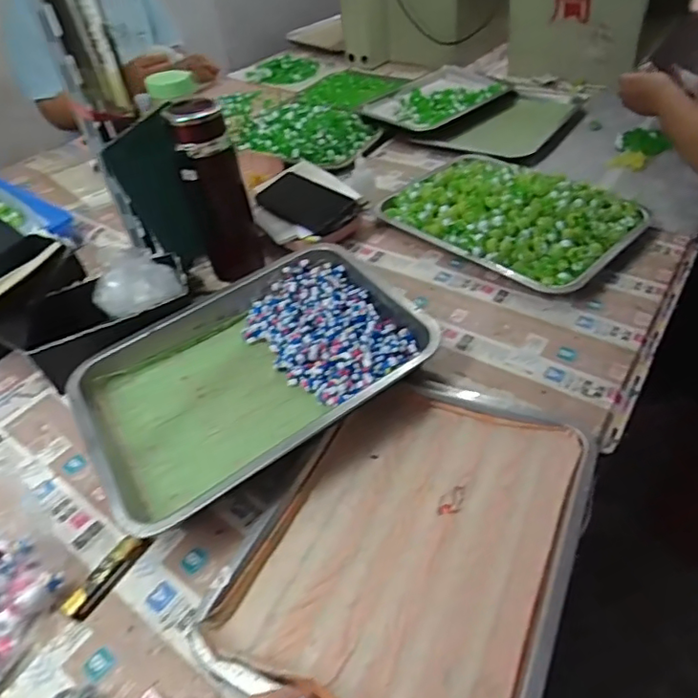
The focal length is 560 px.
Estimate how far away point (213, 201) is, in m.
0.68
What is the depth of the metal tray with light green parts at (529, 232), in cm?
80.3
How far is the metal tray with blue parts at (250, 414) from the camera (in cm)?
62.8
